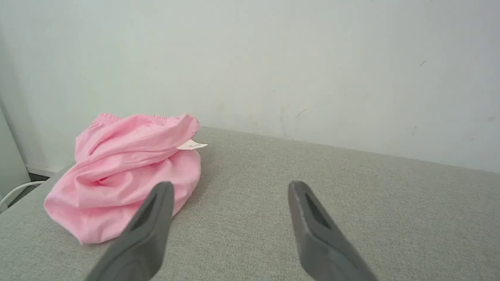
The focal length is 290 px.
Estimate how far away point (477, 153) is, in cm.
56.9
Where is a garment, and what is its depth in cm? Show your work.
Pixel: (128, 156)
Opposite edges: (59, 178), (198, 178)
Span in pixels = 198 - 59 = 139 px
Actual span: about 13.8 cm
Distance = focal length * actual span / span in pixels = 290 * 13.8 / 139 = 28.8 cm
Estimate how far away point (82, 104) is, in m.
0.774
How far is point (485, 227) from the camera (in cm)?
30.7
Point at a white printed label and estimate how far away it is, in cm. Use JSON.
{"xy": [192, 145], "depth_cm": 33.9}
